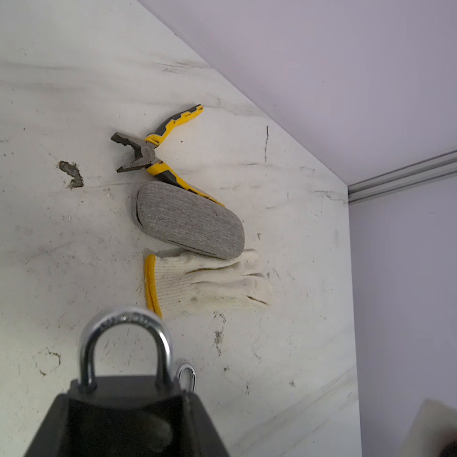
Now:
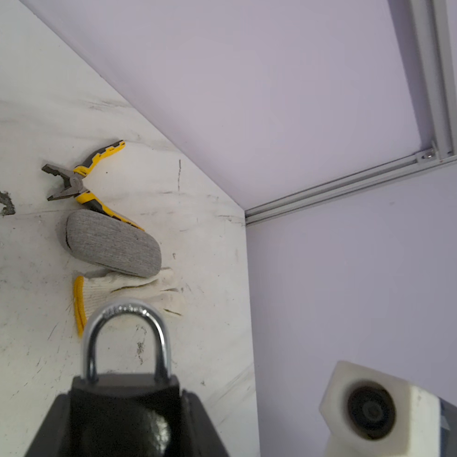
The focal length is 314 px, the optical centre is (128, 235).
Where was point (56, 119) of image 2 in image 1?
[126, 84]
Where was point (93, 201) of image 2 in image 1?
[166, 173]
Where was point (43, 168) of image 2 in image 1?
[112, 137]
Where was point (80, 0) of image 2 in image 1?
out of view
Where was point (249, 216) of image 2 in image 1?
[353, 193]
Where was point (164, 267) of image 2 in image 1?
[247, 248]
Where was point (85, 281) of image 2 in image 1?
[157, 260]
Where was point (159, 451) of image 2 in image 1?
moved
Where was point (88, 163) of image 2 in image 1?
[160, 131]
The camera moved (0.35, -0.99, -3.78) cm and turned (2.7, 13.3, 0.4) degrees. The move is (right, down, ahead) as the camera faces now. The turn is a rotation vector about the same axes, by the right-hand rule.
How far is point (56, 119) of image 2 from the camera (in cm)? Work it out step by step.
Same point in image 1: (126, 84)
Lens distortion: small, but non-square pixels can throw off triangulation
Estimated depth ≈ 42.2 cm
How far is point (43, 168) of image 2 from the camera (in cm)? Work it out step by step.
Same point in image 1: (112, 137)
Lens distortion: small, but non-square pixels can throw off triangulation
Estimated depth ≈ 38.1 cm
